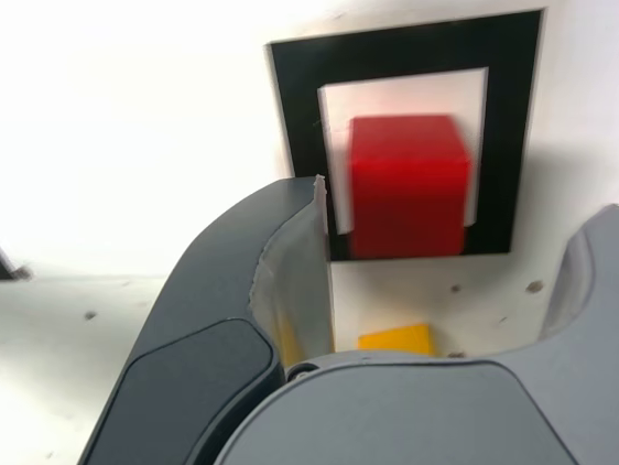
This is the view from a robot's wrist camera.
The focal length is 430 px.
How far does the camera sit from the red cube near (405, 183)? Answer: 0.139 meters
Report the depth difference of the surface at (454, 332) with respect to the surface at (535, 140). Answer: 0.068 meters
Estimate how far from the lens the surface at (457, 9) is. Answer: 0.144 meters
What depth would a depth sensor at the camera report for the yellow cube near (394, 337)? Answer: 0.238 meters
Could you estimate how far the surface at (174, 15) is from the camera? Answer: 0.156 meters
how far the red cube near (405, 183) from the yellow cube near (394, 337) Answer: 0.125 meters
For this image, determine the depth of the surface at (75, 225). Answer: 0.220 meters
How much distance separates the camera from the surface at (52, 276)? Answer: 0.245 meters
